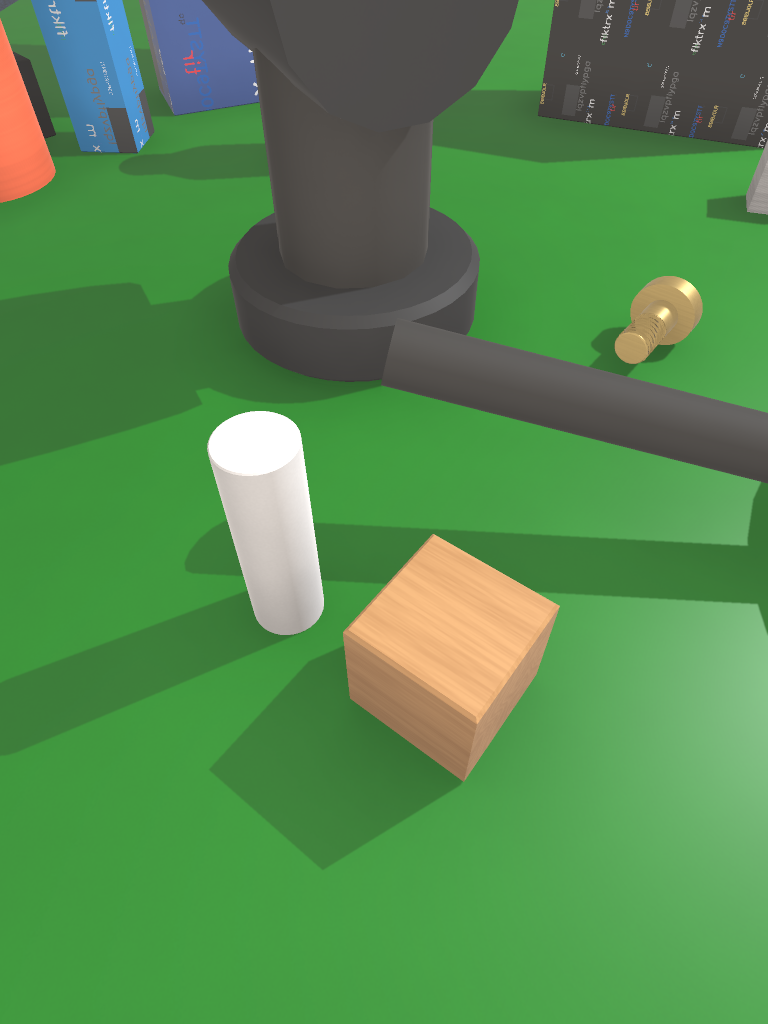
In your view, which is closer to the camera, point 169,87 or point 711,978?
point 711,978

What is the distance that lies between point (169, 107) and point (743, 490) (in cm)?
51.8

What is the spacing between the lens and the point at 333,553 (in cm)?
24.8

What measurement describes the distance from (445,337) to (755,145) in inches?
16.16

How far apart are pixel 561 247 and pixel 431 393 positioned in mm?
224

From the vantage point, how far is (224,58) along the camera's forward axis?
0.511 metres

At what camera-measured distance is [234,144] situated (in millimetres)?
489

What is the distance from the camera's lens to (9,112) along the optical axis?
0.410 m

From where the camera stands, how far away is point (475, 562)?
0.634 feet

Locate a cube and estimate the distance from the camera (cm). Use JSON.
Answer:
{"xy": [447, 652], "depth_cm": 17.5}

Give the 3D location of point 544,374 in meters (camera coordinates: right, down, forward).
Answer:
(0.050, -0.043, 0.211)

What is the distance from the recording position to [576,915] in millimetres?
173

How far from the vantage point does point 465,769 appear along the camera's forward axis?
187mm

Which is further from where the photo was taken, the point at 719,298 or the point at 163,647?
the point at 719,298

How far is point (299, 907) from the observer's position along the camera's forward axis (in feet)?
0.573

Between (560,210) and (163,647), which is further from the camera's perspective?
(560,210)

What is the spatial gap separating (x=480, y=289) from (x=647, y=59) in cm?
25.3

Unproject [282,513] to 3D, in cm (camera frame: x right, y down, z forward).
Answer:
(-2.7, 0.0, 18.1)
